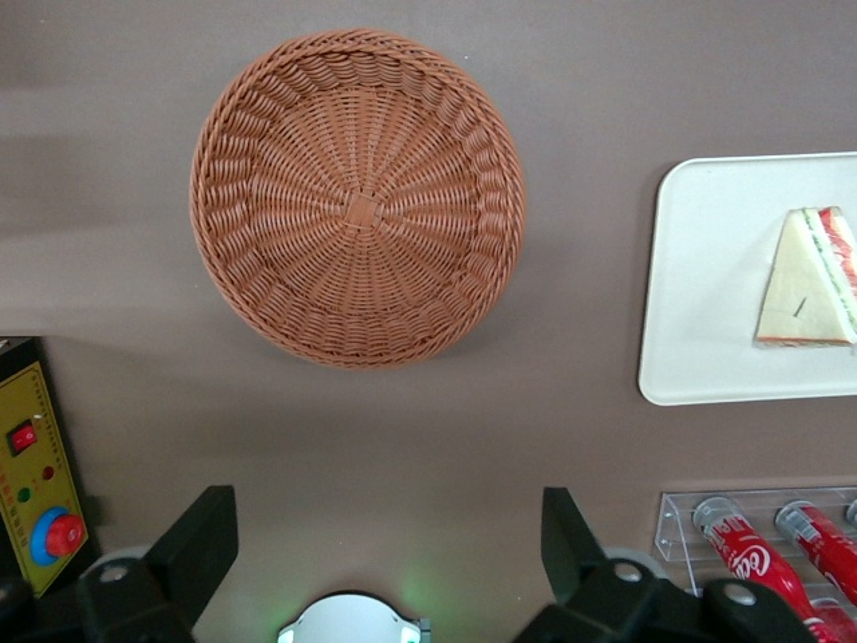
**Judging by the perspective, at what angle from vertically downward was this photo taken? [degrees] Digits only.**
19

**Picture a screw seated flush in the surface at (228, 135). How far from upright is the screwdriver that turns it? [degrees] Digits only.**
59

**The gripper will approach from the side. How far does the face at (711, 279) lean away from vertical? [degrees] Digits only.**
90

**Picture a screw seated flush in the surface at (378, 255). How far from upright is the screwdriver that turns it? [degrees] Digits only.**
3

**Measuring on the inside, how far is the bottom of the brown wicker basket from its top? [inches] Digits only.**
1.9

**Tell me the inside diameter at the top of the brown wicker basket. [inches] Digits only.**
10.8

